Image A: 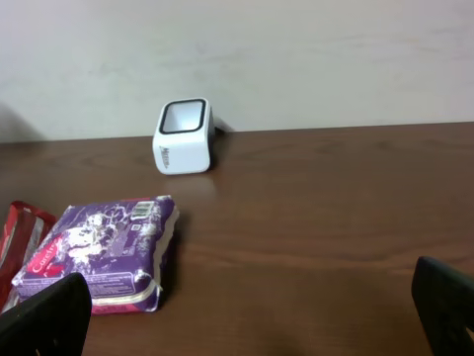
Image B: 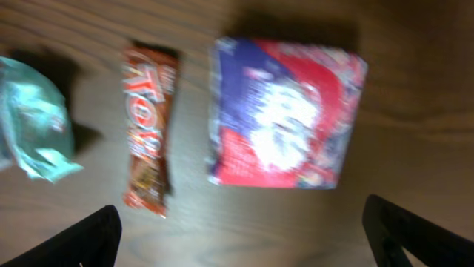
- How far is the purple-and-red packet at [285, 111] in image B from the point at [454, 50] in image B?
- Straight line: 20.8 cm.
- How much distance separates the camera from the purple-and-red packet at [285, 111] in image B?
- Close to 19.8 cm.
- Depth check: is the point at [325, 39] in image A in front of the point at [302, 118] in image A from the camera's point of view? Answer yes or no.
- Yes.
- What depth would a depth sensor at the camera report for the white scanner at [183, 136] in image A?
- It's 49.0 cm away.
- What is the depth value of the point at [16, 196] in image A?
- Maybe 53.4 cm.
